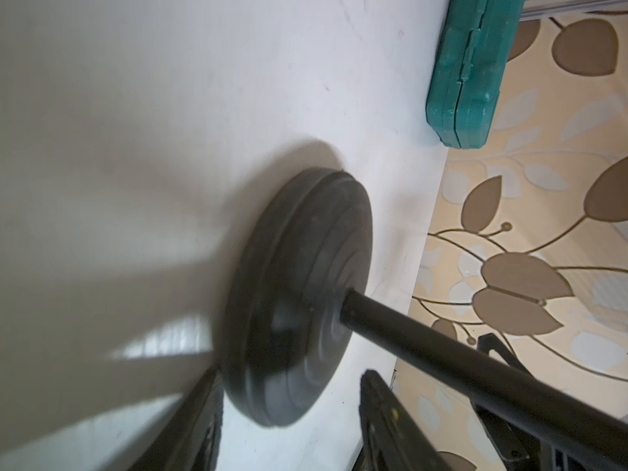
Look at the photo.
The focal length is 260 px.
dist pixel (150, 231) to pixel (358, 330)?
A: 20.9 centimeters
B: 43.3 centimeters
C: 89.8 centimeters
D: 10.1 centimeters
D
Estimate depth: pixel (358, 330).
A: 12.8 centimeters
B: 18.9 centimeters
A
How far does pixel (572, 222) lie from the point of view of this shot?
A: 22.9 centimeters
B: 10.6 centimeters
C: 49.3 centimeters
C
